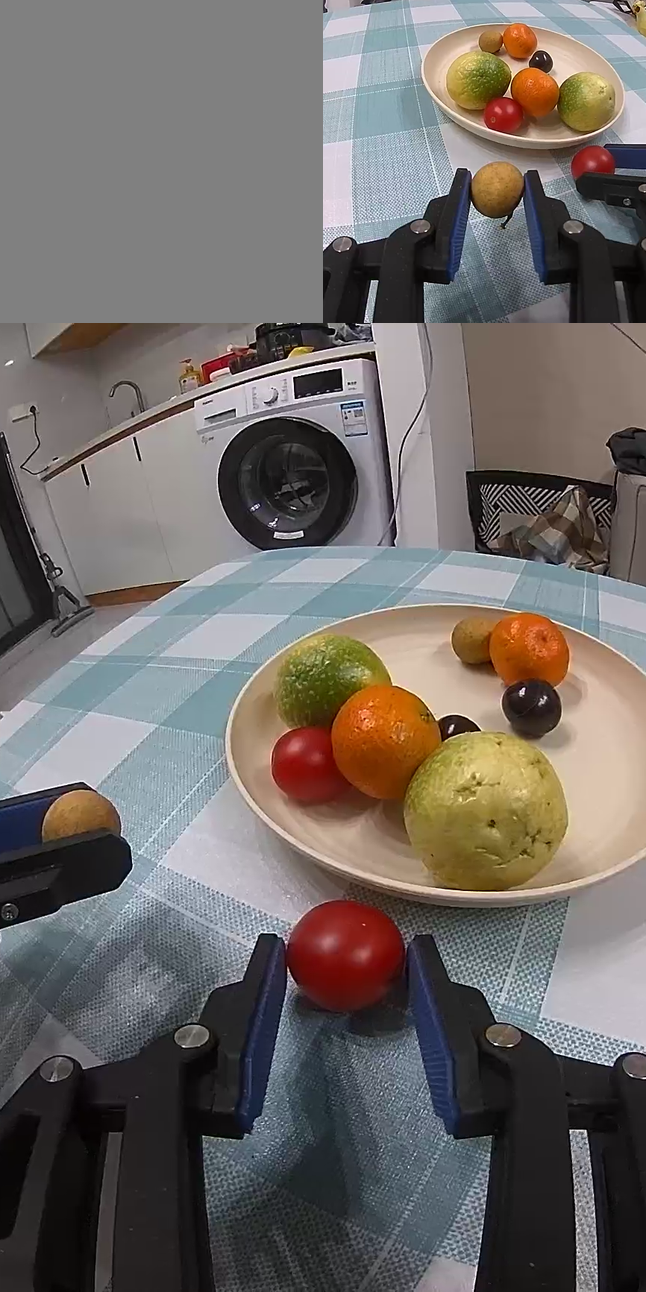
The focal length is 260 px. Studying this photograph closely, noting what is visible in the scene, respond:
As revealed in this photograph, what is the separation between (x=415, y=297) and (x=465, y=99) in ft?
0.519

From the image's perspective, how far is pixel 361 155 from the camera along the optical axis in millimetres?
185

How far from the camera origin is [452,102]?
22.2 cm

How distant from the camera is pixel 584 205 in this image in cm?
17.3

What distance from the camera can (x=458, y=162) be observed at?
190 millimetres

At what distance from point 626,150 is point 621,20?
78.6 centimetres

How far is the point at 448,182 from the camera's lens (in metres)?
0.178

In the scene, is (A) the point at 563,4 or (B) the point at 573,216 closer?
(B) the point at 573,216

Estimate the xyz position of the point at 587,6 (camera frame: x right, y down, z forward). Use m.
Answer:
(0.231, -0.336, 0.467)

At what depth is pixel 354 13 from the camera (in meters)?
0.360

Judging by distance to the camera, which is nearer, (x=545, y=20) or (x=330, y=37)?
(x=330, y=37)

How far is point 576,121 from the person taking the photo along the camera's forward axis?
19.0cm

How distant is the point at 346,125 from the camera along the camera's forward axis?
20.2 cm

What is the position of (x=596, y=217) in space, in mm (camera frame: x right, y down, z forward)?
(76, 42, 167)

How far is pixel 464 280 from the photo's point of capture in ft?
0.454

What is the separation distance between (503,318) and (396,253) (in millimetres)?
86

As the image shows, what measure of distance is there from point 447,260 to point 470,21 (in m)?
0.361

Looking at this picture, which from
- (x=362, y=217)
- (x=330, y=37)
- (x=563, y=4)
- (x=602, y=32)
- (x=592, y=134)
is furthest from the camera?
(x=563, y=4)

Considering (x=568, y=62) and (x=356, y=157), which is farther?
(x=568, y=62)

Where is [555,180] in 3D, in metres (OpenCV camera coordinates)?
(0.051, 0.015, 0.185)

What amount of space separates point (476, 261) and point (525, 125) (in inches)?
4.65

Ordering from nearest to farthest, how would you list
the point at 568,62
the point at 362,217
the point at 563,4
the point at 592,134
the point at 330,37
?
the point at 362,217, the point at 592,134, the point at 568,62, the point at 330,37, the point at 563,4

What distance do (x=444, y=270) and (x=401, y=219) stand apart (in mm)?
92
